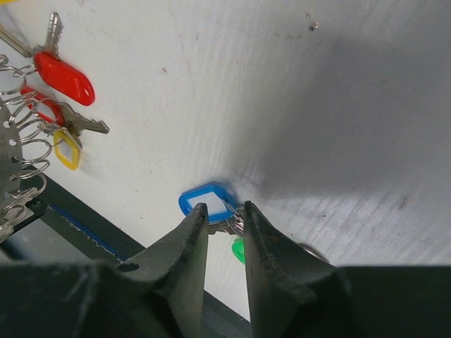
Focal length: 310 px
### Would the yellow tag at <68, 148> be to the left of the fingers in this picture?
yep

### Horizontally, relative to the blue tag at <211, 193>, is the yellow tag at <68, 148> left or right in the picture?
left

